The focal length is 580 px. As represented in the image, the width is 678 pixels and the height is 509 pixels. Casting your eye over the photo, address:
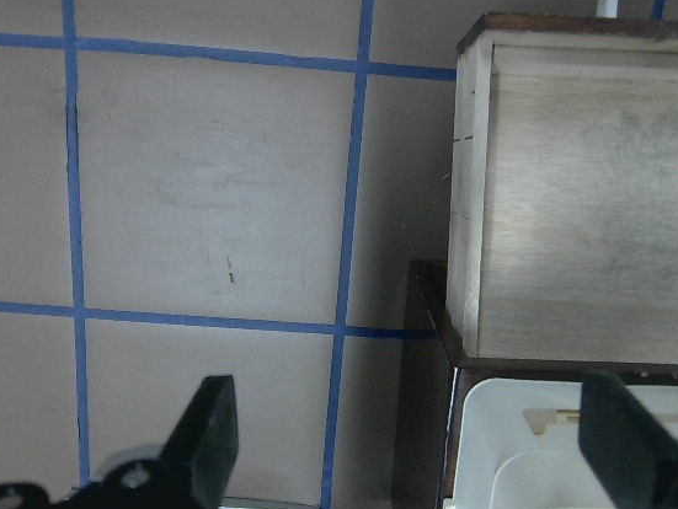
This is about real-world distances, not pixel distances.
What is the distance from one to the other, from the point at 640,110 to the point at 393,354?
0.30 meters

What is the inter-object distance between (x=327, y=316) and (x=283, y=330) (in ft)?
0.14

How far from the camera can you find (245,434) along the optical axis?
0.57 meters

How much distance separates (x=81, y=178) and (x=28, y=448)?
277 millimetres

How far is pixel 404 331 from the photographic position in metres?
0.54

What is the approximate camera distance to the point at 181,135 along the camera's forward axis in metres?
0.49

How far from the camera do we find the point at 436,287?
0.46 m

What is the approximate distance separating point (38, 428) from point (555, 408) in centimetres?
49.8

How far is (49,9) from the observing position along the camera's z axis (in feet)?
1.54

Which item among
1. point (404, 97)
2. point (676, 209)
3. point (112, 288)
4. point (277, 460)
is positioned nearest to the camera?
point (676, 209)

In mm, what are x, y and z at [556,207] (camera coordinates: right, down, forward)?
(148, -32, 384)

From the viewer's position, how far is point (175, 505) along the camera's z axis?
0.302ft

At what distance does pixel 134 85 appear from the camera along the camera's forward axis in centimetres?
48.4

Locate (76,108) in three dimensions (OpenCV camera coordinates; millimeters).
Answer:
(-220, -123, 491)

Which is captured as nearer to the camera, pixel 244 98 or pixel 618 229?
pixel 618 229

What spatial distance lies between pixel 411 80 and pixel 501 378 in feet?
0.89

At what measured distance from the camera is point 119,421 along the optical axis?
0.57 meters

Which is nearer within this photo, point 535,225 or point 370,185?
point 535,225

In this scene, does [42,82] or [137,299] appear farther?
[137,299]

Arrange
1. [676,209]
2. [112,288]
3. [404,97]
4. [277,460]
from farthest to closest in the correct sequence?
[277,460], [112,288], [404,97], [676,209]

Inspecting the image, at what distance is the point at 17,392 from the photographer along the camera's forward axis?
0.56 meters

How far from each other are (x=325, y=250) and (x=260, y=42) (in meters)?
0.18

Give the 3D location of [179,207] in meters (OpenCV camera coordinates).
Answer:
(-0.140, -0.042, 0.512)
